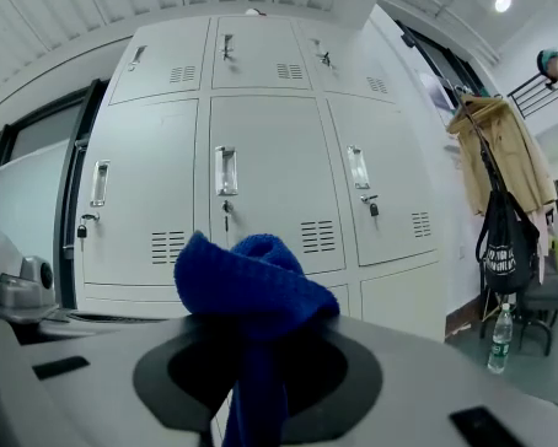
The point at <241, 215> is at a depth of 35.0cm.
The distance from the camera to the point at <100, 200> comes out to 29.6cm.
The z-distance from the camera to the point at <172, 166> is 33.8cm.
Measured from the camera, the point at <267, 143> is 38.2cm away.
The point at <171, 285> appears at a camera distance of 30.7cm.
